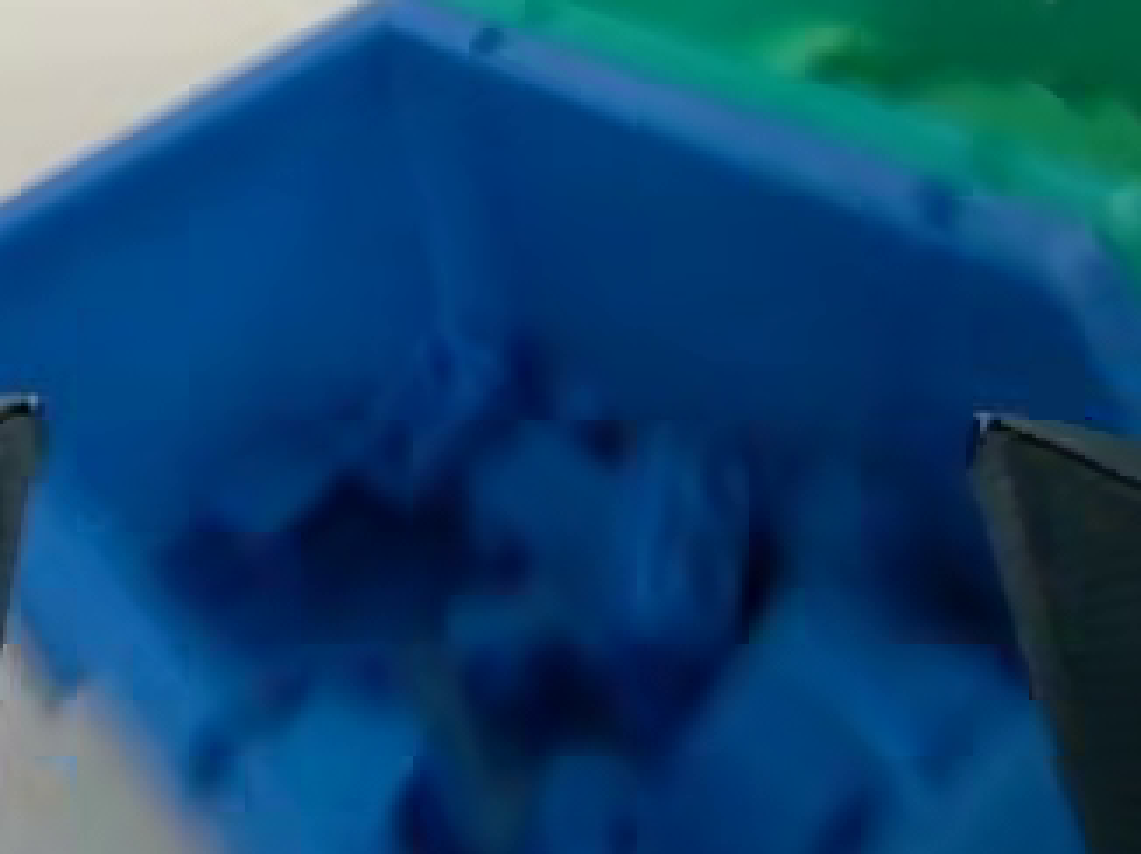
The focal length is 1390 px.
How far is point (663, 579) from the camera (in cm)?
20.7
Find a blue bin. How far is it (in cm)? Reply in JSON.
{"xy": [418, 187], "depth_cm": 25.0}
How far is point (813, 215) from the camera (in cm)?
18.5
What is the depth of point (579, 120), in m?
0.217
